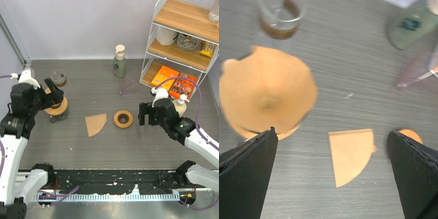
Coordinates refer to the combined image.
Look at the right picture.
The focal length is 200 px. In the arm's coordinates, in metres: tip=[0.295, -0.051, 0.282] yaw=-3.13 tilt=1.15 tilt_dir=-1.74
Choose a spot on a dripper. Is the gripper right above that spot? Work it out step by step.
Dripper: pixel (276, 30)
Going straight down, the gripper lands at: (283, 149)
Error right in the picture ≈ -0.039 m
Error up in the picture ≈ 0.192 m
Picture right, in the arm's axes = (cos(yaw), sin(yaw)) = (cos(-3.13), sin(-3.13)) = (-1.000, -0.012)
Picture up, in the arm's axes = (-sin(yaw), cos(yaw)) = (0.012, -1.000)
Move = error right * picture right + error up * picture up = -0.039 * (-1.000, -0.012) + 0.192 * (0.012, -1.000) = (0.041, -0.192) m
Target = tip + move = (0.295, -0.051) + (0.041, -0.192) = (0.336, -0.243) m
Distance to move = sqrt(0.041^2 + (-0.192)^2) = 0.196 m
Lined up (within 0.02 m)? 0.196 >= 0.02, so no
